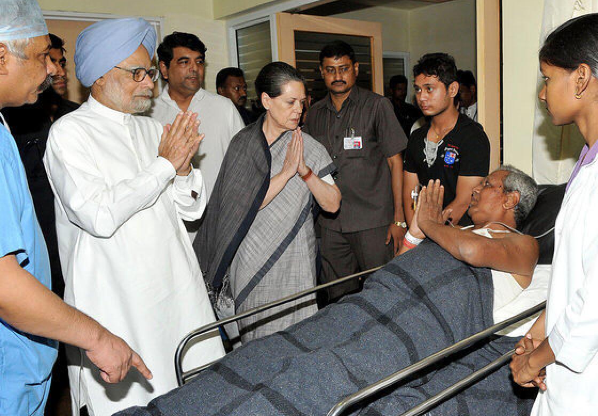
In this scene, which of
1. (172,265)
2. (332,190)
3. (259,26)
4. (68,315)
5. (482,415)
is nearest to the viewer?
(68,315)

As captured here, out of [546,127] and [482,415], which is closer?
[482,415]

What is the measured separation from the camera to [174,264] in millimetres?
2028

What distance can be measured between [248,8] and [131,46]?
3.07 m

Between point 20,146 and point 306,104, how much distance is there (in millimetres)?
2381

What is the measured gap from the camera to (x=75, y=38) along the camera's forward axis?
4458mm

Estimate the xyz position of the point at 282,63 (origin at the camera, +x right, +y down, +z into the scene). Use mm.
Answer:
(-88, -764, 2604)

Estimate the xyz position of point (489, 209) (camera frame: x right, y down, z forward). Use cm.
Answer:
(91, 1, 235)

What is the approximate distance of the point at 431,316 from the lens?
195 cm

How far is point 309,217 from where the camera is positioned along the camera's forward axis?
8.68 ft

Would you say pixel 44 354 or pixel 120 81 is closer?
pixel 44 354

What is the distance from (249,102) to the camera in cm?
545

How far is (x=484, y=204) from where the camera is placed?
7.74ft

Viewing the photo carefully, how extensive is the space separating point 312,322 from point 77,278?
92 centimetres

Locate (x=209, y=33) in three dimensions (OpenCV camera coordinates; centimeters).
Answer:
(-93, -182, 513)

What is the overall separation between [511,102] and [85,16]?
374 centimetres

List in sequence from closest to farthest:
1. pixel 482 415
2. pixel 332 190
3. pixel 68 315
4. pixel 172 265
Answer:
1. pixel 68 315
2. pixel 482 415
3. pixel 172 265
4. pixel 332 190

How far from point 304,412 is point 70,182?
3.72 feet

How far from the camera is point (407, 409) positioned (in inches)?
63.4

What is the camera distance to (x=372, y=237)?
3.27m

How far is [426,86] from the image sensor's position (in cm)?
284

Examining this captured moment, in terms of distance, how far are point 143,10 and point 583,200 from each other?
15.1 ft

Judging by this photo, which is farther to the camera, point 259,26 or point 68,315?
point 259,26
